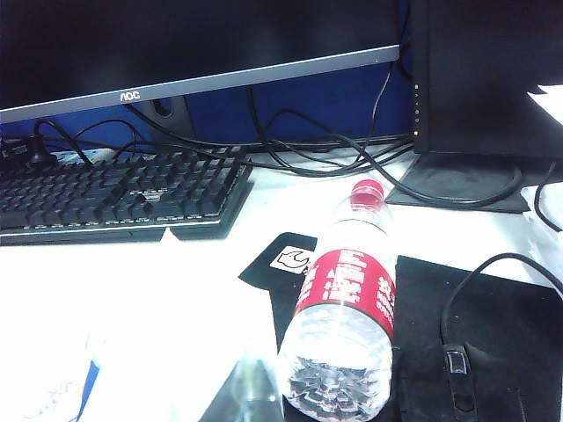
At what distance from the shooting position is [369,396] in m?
0.214

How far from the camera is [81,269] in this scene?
41.9 centimetres

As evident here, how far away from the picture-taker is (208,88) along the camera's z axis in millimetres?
450

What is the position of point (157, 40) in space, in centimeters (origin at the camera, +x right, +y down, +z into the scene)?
(-13.8, -18.2, 43.2)

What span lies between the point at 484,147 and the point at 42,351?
42.9 centimetres

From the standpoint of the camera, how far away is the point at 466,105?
373 mm

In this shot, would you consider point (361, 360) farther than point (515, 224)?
No

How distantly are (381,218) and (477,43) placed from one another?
0.173 metres

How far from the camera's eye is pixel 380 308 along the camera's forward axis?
0.779 ft

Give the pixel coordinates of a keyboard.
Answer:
(115, 194)

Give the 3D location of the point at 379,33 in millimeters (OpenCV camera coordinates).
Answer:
(96, -182, 416)

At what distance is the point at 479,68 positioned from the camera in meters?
0.351

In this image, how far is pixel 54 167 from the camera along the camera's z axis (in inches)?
22.24

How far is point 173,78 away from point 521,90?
348 millimetres

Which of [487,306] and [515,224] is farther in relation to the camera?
[515,224]

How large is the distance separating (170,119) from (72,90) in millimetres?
128

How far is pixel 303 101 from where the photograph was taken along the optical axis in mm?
554

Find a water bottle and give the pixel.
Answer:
(342, 326)

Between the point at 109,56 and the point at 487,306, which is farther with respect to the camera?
the point at 109,56
